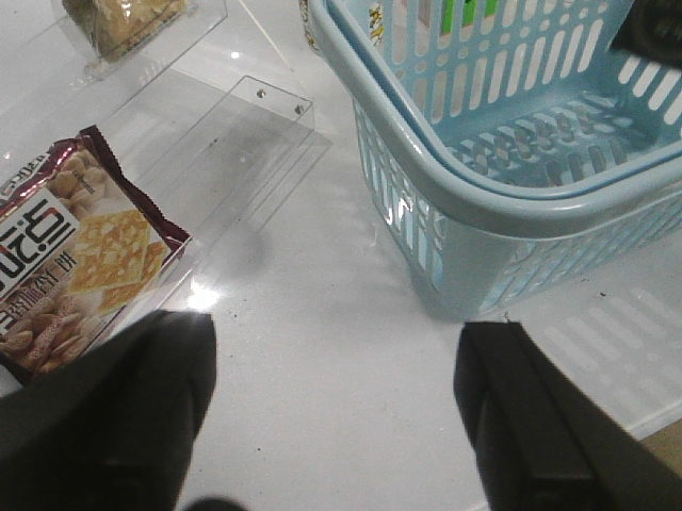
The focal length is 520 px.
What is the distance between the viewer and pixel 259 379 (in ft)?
1.223

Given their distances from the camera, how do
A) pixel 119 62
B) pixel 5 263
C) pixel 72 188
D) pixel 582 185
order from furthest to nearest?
1. pixel 119 62
2. pixel 72 188
3. pixel 5 263
4. pixel 582 185

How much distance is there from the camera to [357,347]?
1.253 feet

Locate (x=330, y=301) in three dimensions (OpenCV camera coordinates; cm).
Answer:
(-0.9, 5.4, 40.4)

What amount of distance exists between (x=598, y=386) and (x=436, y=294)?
0.406ft

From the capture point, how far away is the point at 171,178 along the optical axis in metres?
0.482

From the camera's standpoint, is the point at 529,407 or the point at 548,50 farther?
the point at 548,50

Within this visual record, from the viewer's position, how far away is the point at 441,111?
46.1 cm

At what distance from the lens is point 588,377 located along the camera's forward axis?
1.188 feet

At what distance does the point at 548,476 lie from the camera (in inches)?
2.74

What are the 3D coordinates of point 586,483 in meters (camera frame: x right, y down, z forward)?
(0.032, 0.033, 0.069)

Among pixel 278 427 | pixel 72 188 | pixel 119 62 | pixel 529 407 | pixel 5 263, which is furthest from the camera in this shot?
pixel 119 62

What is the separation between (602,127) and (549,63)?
77 millimetres

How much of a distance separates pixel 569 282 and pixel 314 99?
29.6 centimetres

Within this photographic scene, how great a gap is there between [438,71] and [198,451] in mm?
334

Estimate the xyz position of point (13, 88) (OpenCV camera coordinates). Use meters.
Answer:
(-0.338, -0.147, 0.542)

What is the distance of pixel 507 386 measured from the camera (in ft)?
0.286

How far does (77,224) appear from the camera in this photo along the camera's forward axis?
1.101ft

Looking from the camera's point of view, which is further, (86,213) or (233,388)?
(233,388)

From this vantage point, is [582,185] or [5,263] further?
[5,263]

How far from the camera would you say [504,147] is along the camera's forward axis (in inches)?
18.69

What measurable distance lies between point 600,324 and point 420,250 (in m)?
0.143

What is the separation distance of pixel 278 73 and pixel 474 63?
8.56 inches
